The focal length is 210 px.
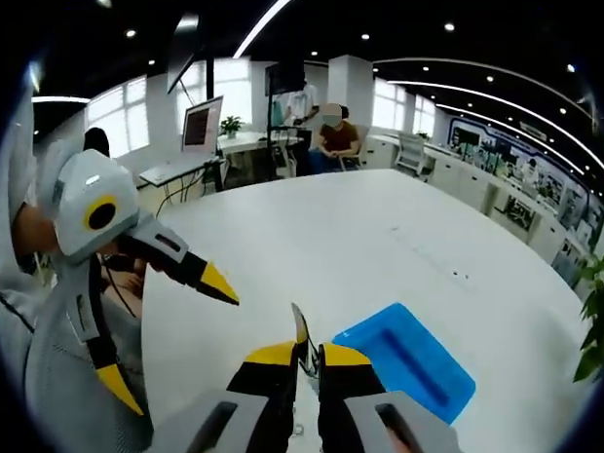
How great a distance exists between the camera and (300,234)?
0.477 meters

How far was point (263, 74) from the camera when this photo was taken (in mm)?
3346

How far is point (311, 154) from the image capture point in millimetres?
2111

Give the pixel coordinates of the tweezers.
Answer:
(299, 330)

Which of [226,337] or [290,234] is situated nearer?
[226,337]

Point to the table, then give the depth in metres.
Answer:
[328, 218], 0.542 metres

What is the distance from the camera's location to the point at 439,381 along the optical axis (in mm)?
160

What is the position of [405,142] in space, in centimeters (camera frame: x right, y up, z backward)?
(137.5, 114.9, -235.1)

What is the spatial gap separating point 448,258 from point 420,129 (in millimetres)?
5830

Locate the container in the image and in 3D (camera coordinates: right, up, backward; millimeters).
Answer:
(406, 359), at (141, -177, -207)

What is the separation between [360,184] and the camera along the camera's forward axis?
2.587 ft

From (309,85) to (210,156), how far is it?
2.181 meters

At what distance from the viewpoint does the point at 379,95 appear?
3945 millimetres

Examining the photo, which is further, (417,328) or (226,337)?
(226,337)

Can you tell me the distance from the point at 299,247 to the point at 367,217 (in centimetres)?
23.5

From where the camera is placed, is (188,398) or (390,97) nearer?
(188,398)

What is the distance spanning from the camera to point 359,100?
11.216ft

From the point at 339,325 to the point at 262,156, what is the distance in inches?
92.87

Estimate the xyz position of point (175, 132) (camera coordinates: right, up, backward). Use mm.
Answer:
(-2408, 1832, -3110)

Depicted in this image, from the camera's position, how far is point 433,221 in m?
0.550
